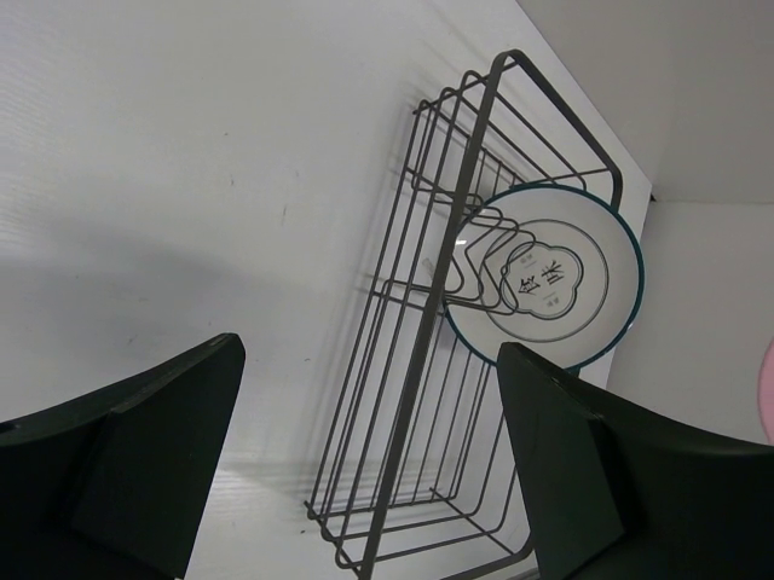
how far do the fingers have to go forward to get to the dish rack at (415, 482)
Approx. 3.3 in
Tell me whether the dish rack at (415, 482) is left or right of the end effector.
Right
